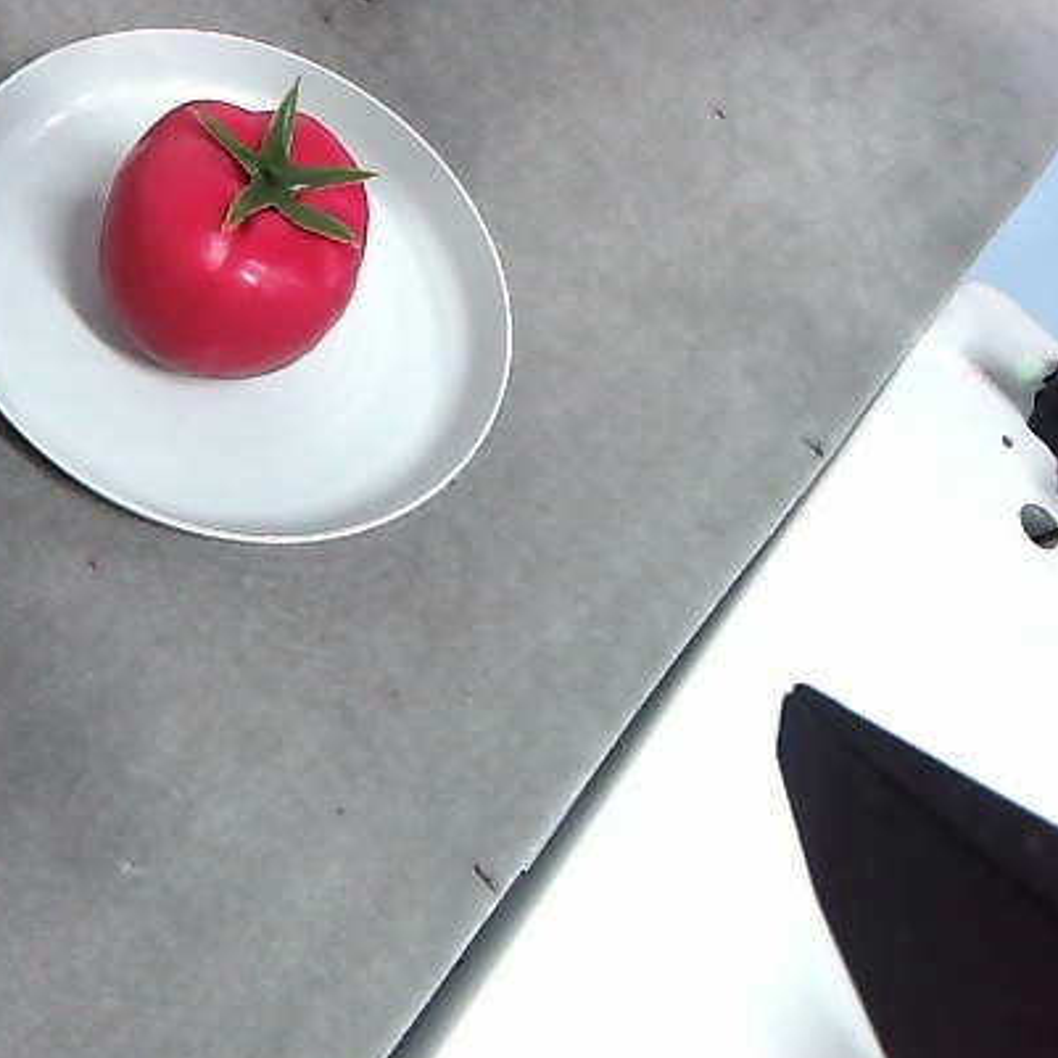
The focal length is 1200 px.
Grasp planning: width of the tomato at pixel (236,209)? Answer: 7 centimeters
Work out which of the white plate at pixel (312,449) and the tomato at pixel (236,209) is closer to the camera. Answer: the tomato
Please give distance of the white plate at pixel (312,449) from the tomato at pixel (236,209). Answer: 8 centimeters
